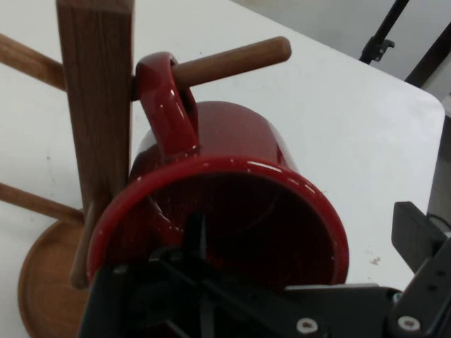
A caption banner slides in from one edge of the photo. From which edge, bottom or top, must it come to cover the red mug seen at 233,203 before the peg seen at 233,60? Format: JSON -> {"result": "bottom"}
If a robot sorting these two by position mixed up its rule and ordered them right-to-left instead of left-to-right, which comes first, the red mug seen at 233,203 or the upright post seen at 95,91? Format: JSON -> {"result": "the red mug"}
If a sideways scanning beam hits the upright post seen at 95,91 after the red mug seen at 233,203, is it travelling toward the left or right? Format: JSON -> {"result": "left"}
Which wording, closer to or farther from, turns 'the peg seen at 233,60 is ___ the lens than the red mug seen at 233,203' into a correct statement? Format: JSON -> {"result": "closer to"}
